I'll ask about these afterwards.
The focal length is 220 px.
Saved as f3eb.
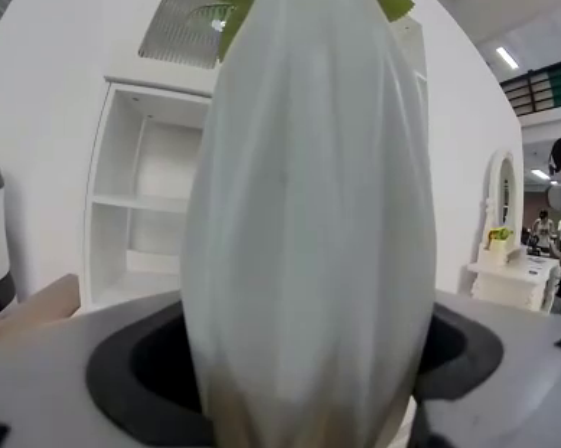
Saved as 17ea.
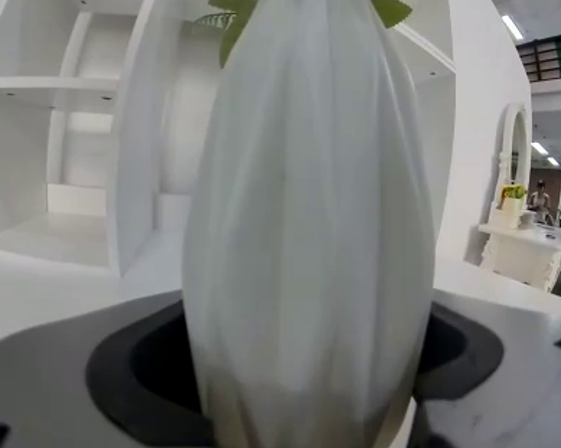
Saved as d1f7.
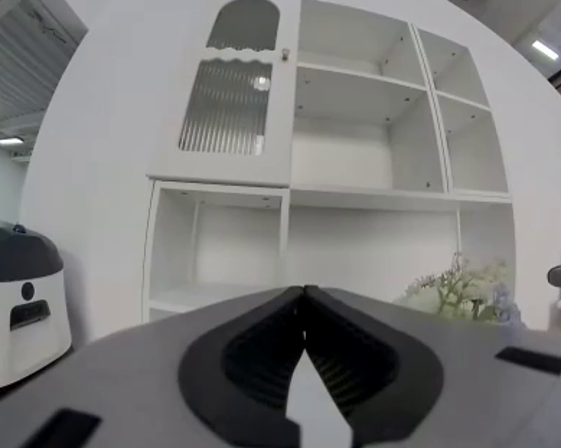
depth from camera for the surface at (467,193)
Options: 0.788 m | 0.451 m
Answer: 0.451 m
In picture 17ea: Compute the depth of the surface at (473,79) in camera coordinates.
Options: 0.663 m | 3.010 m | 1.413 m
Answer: 0.663 m
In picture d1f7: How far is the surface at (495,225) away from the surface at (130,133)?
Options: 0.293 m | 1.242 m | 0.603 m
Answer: 1.242 m
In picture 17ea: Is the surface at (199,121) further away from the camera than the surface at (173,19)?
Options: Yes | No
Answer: Yes
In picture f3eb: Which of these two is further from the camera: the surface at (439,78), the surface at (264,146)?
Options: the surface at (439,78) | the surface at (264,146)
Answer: the surface at (439,78)
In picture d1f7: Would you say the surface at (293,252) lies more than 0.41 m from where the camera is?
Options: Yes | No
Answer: Yes
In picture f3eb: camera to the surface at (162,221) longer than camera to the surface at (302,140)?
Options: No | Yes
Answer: Yes
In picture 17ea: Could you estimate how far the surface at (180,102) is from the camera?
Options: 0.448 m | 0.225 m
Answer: 0.448 m
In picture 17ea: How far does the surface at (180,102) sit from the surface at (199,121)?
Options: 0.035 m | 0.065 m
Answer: 0.065 m
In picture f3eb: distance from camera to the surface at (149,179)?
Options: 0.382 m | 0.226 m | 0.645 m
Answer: 0.645 m
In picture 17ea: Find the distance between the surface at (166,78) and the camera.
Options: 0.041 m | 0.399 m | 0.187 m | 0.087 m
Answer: 0.399 m
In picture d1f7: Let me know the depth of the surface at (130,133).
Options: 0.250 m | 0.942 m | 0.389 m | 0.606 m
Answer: 0.606 m
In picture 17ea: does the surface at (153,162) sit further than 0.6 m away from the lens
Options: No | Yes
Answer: No
